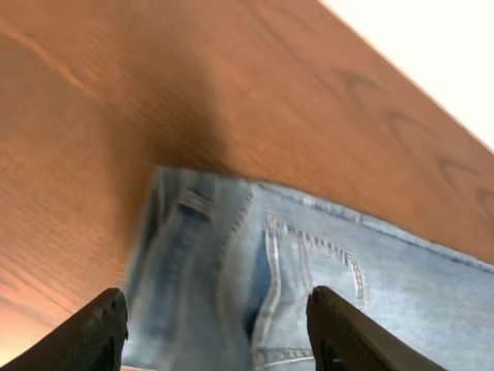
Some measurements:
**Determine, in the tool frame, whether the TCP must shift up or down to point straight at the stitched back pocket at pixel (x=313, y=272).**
Down

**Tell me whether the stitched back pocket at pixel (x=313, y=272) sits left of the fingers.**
No

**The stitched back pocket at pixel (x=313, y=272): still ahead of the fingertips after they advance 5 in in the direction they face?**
Yes

